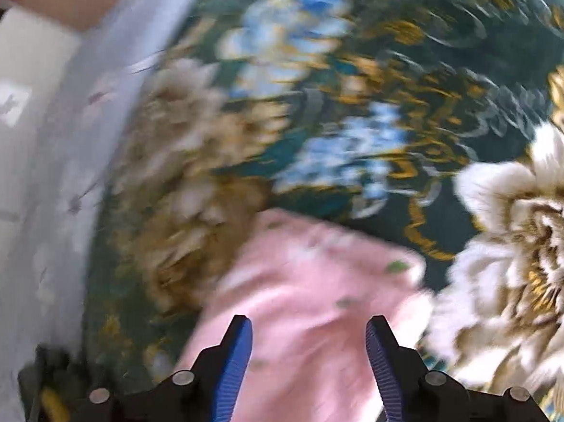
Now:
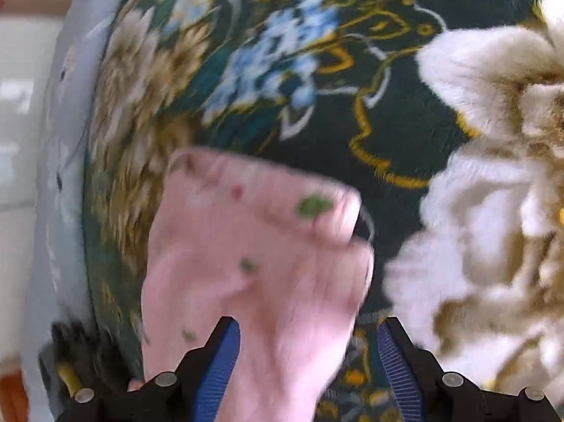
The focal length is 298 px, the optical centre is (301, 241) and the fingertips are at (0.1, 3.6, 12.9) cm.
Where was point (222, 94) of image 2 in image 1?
[299, 171]
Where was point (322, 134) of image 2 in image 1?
[388, 219]
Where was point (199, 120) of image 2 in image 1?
[271, 187]
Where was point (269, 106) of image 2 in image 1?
[344, 191]
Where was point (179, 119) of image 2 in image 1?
[248, 181]
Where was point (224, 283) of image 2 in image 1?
[314, 318]
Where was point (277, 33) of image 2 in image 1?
[356, 135]
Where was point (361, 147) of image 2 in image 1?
[415, 232]
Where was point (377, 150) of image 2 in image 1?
[426, 235]
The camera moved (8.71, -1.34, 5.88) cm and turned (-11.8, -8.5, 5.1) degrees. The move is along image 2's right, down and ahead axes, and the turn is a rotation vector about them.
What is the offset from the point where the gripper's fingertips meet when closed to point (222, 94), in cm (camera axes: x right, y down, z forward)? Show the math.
Same point in image 1: (299, 171)
Lens distortion: too large to triangulate
Depth by eye: about 19.3 cm
Right of the camera: about -5.8 cm
Down from the camera: about -10.8 cm
Offset = (right, down, depth) - fingertips = (-5.8, -10.8, 19.3) - (0.1, 3.6, 12.9) = (-5.9, -14.4, 6.4) cm
Would closing now pinch that exact spot? no
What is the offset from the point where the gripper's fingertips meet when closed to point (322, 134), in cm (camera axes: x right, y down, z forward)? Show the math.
Same point in image 1: (388, 219)
Lens distortion: small
Without the rotation = (388, 219) rotated by (11.8, 8.5, -5.1) degrees = (438, 141)
Parallax in x = 438 - 322 = 116 px
Pixels from centre = 438 - 301 = 137 px
Depth = (focal length * move right - pixels from centre * move ahead) / parallax = (298 * 8.71 - 137 * 5.88) / 116 = (2595.58 - 805.56) / 116 = 1790.02 / 116 = 15.4 cm
Right of the camera: about 1.1 cm
Down from the camera: about -5.9 cm
Offset = (right, down, depth) - fingertips = (1.1, -5.9, 15.4) - (0.1, 3.6, 12.9) = (1.0, -9.5, 2.5) cm
Would closing now pinch that exact spot? no
